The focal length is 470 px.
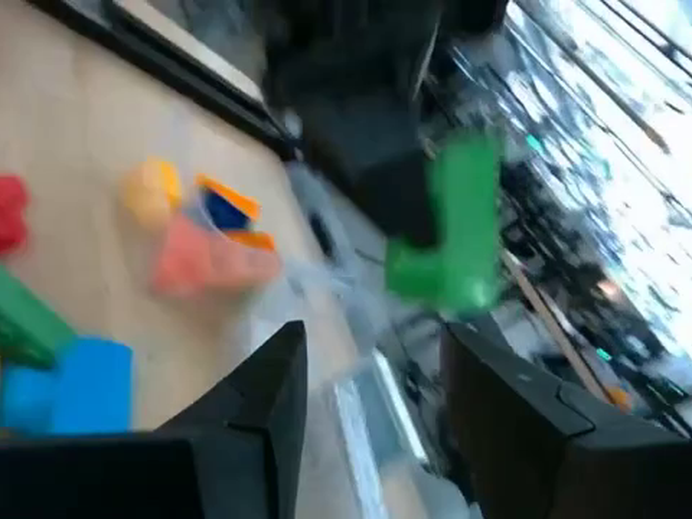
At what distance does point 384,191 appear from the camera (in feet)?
0.56

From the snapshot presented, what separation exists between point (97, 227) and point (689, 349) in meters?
3.75

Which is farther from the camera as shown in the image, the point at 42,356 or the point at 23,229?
the point at 23,229

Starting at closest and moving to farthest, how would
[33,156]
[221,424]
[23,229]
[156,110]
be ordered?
[221,424], [23,229], [33,156], [156,110]

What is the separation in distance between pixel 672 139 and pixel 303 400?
407.5cm

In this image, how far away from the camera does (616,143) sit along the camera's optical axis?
12.114 feet

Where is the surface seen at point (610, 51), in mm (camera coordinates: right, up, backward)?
(2126, 1677, -3789)

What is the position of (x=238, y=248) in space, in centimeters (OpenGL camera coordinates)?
(-7.4, 0.7, -32.1)

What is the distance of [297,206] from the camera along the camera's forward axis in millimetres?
624

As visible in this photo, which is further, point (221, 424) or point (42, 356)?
point (42, 356)

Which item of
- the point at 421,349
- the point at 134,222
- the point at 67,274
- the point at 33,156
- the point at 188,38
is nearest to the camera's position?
the point at 67,274

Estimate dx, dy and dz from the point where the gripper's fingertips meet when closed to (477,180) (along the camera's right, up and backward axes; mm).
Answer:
(40, 48, -62)

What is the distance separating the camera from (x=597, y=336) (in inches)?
105.81

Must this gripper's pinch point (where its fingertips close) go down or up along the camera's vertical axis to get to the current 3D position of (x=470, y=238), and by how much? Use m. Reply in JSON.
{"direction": "up", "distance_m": 0.026}

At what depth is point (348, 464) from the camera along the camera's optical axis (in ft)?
0.88

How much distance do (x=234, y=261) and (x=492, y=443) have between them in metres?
0.27

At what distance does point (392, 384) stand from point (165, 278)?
19.6 cm

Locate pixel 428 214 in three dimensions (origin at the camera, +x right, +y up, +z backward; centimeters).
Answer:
(3.0, 1.7, -17.2)

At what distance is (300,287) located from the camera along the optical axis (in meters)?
0.38

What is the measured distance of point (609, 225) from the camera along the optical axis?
12.012 feet

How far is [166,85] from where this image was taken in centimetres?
52.0

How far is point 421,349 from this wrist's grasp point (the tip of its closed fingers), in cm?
310.1

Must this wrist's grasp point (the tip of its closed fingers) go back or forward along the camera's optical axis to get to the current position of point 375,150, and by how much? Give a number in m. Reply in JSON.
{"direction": "forward", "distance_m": 0.061}

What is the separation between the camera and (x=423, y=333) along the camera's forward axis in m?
3.20

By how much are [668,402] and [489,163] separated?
10.093 ft

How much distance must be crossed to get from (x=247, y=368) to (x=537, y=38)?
205.19 inches
